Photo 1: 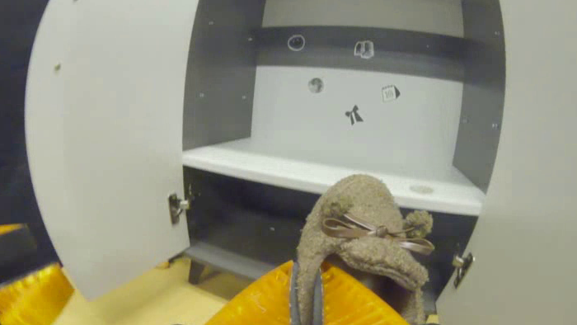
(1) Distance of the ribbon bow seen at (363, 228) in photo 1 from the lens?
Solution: About 5.4 inches.
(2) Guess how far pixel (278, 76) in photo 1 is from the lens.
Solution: 24.0 inches from the camera.
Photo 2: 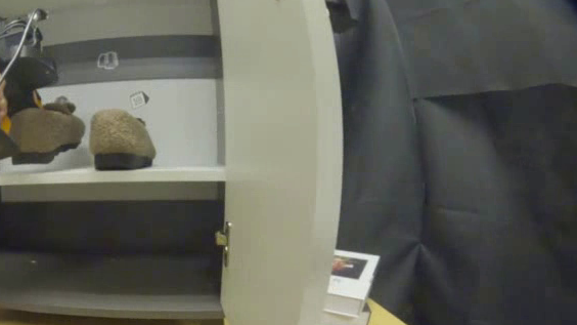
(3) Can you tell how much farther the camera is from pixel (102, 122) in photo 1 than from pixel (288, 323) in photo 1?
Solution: Around 7.3 inches, I think.
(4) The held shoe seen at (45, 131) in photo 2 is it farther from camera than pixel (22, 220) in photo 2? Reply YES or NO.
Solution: NO
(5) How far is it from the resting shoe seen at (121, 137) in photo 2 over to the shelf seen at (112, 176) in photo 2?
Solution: 2.2 inches or so.
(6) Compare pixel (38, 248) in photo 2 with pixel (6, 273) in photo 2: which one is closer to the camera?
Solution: Should be pixel (6, 273) in photo 2.
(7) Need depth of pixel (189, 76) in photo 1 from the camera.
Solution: It's roughly 16.1 inches from the lens.
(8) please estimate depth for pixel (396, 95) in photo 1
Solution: It's 20.4 inches away.
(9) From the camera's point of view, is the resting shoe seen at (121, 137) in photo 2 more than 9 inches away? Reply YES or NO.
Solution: YES
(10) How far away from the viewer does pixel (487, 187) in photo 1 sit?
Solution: The depth is 11.6 inches.
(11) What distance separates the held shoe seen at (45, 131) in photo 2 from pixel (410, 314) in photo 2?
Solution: About 51.3 inches.
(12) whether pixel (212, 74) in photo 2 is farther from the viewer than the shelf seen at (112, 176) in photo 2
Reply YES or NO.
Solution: YES
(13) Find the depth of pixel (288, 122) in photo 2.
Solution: I'd say 8.3 inches.
